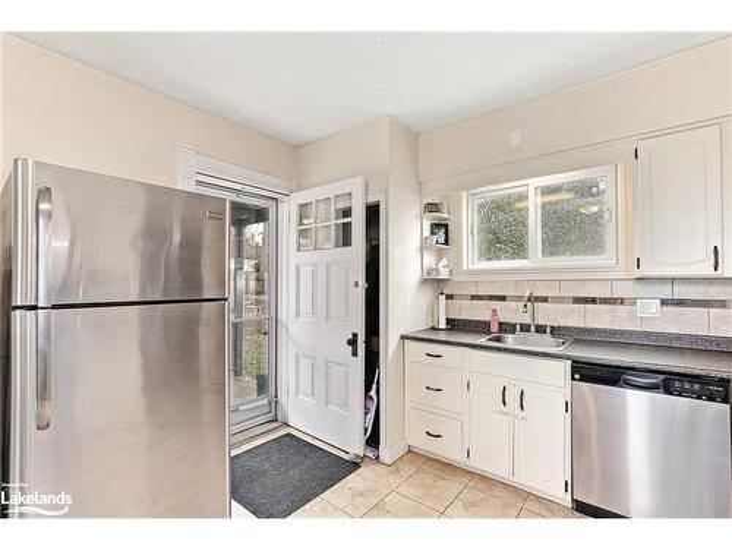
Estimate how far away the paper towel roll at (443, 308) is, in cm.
286.9
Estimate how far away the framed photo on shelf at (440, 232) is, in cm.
291.8
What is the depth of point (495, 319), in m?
2.65
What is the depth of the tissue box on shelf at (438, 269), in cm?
281.3
